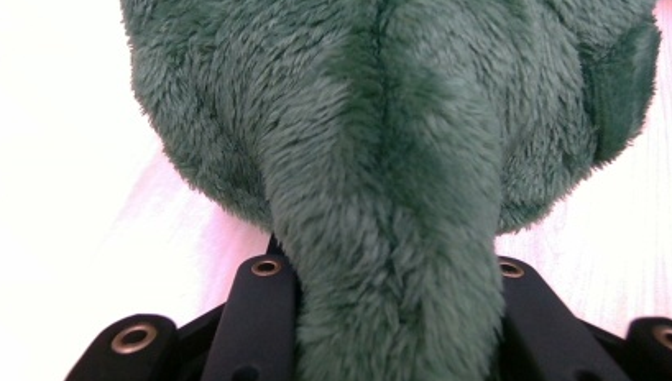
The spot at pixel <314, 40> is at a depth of 7.5 cm.
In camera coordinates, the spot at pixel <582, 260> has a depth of 18.7 cm.
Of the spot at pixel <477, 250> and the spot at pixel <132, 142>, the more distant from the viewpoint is the spot at pixel <132, 142>.
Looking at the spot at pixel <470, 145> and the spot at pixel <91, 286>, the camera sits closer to the spot at pixel <470, 145>.
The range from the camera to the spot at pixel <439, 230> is 6.6 cm.
